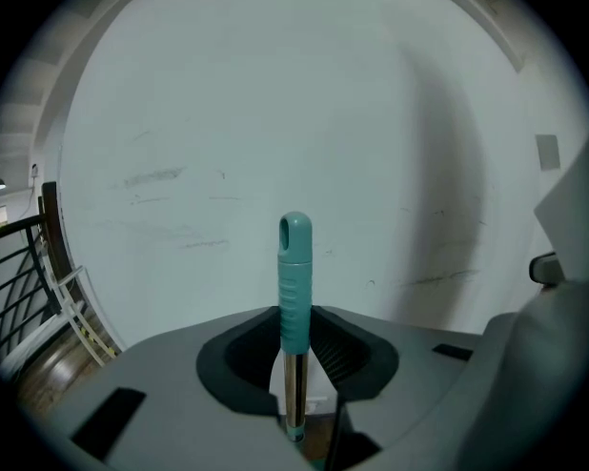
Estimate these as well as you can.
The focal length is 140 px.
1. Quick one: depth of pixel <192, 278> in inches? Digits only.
7.3
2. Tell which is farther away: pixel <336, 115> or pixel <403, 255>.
pixel <403, 255>
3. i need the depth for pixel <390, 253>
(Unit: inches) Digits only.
7.0
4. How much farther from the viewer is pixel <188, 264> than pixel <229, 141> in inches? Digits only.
1.5
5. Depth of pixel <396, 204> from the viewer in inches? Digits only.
6.3
